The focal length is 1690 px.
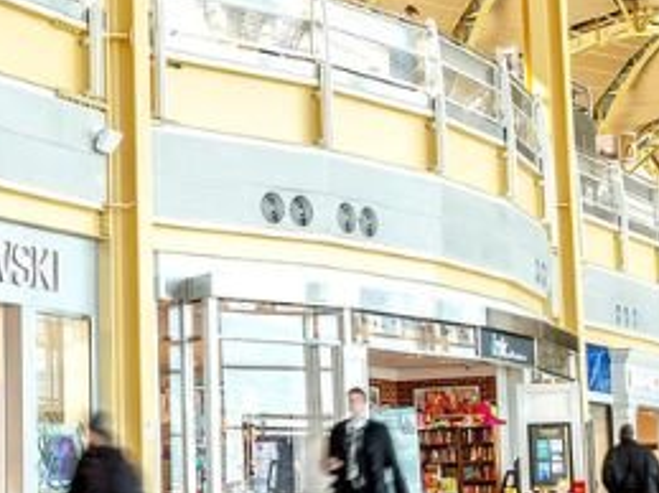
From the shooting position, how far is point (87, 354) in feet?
50.6

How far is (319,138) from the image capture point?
1747 cm

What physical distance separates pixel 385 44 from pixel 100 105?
4140 millimetres

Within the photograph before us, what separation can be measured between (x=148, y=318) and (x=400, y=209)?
149 inches

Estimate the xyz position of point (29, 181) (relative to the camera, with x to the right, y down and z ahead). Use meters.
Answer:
(-2.62, -0.57, 14.64)

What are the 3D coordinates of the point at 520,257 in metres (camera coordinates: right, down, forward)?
(2.31, 0.15, 20.68)

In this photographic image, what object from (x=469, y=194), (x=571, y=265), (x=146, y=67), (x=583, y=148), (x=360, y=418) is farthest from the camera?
(x=583, y=148)

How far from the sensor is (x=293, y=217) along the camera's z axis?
1709 centimetres

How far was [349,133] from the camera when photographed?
1785 centimetres

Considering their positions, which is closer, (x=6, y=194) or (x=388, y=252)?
(x=6, y=194)

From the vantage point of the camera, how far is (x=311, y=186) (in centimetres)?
1727

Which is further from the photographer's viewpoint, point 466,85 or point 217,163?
point 466,85

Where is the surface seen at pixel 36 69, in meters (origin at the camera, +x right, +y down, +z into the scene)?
(-2.60, -1.57, 14.93)

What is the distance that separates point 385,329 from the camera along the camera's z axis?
1777cm

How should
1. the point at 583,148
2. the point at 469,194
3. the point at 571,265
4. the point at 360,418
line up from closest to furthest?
the point at 360,418, the point at 469,194, the point at 571,265, the point at 583,148

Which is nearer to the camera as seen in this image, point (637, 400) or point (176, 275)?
point (176, 275)

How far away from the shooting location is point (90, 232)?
1550 centimetres

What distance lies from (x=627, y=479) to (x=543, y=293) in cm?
561

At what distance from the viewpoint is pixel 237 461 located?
16095mm

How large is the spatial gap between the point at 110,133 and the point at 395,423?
485 centimetres

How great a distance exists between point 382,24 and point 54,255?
5.24 meters

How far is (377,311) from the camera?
1755 cm

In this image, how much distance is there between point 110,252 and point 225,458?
2.26 metres
